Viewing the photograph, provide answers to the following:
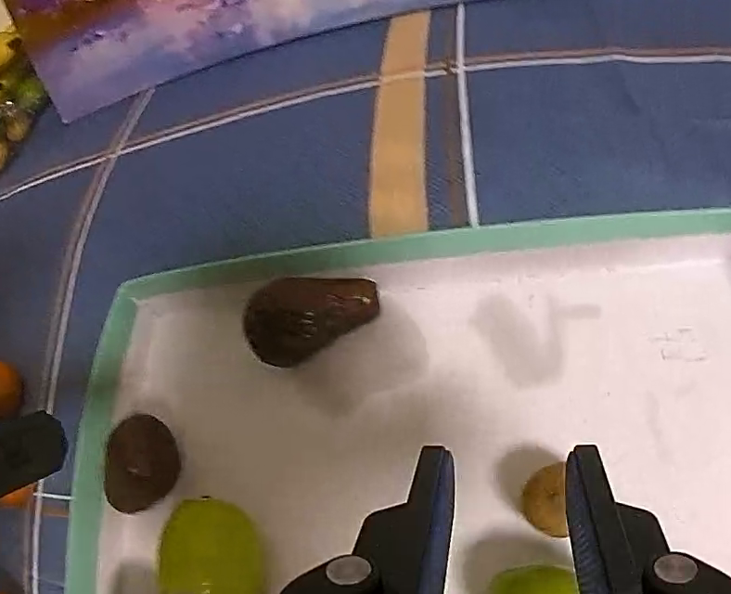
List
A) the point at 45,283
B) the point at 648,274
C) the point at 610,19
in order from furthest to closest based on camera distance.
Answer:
the point at 45,283, the point at 610,19, the point at 648,274

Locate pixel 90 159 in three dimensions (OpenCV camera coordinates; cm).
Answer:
(-20.9, -10.0, 38.0)

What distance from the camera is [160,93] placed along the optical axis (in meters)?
0.394

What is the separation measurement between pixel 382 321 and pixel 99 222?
0.214 metres

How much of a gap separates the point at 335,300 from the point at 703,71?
22.9 centimetres

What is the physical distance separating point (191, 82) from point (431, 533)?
1.257 ft

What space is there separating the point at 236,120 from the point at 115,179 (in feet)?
0.308

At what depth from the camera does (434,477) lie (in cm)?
10.0

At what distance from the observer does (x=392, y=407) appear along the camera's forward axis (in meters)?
0.216

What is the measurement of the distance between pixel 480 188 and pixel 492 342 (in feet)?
0.239

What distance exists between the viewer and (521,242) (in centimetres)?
20.9

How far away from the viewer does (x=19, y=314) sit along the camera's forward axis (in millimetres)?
327

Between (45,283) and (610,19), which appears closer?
(610,19)

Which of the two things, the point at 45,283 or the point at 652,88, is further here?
the point at 45,283

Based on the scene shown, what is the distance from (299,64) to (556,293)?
234mm

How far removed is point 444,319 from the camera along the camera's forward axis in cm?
22.7

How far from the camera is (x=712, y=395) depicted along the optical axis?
0.578 ft

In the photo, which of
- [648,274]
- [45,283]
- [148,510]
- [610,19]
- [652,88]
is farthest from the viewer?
[45,283]

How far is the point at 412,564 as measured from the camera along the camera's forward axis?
0.078 meters

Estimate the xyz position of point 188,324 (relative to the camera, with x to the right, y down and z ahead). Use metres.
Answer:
(-0.087, 0.012, 0.269)

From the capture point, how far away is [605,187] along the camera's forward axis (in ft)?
0.752

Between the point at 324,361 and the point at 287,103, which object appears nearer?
the point at 324,361

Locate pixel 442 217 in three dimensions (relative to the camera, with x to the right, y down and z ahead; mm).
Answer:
(33, -35, 245)
